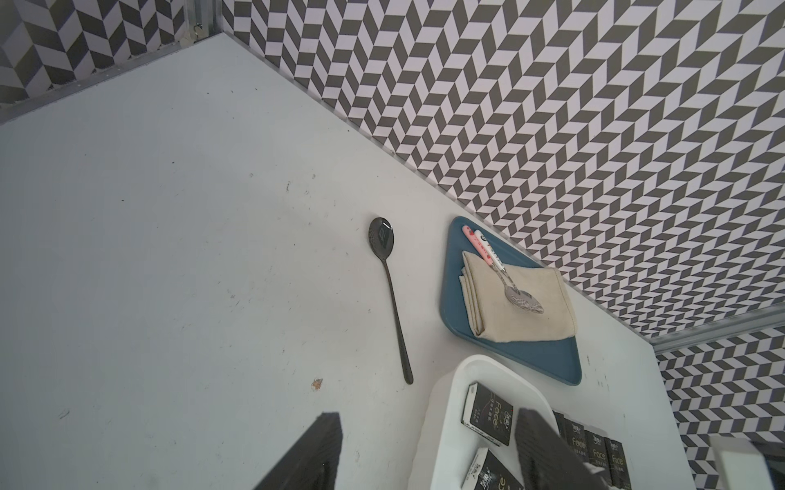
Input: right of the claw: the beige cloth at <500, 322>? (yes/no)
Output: Yes
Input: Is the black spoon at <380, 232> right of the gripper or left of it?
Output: Left
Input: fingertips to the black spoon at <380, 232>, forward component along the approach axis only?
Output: 30.6 centimetres
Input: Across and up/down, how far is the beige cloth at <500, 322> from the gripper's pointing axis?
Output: Right 14.1 centimetres, then down 19.2 centimetres
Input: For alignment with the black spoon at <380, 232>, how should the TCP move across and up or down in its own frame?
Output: Left 4.2 centimetres, then down 6.1 centimetres
